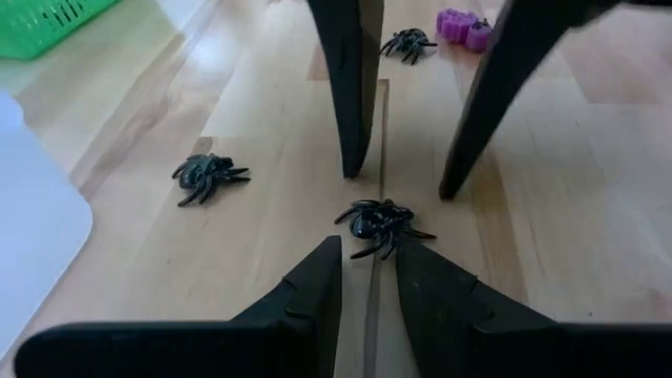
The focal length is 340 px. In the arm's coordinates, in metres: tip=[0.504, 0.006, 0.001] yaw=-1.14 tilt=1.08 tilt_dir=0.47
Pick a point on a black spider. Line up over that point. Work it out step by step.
Black spider: pixel (380, 223)
Spot straight below the gripper: (370, 254)
Error right in the picture ≈ 0.004 m
Error up in the picture ≈ 0.011 m
Picture right, in the arm's axes = (cos(yaw), sin(yaw)) = (cos(-1.14), sin(-1.14)) = (0.418, -0.909)
Picture up, in the arm's axes = (-sin(yaw), cos(yaw)) = (0.909, 0.418)
Move = error right · picture right + error up · picture up = 0.004 · (0.418, -0.909) + 0.011 · (0.909, 0.418) = (0.012, 0.001) m
Goal = tip + move = (0.504, 0.006) + (0.012, 0.001) = (0.516, 0.007) m
Distance to move = √(0.012² + 0.001²) = 0.012 m
Already lined up (within 0.02 m)? 0.012 < 0.02, so yes
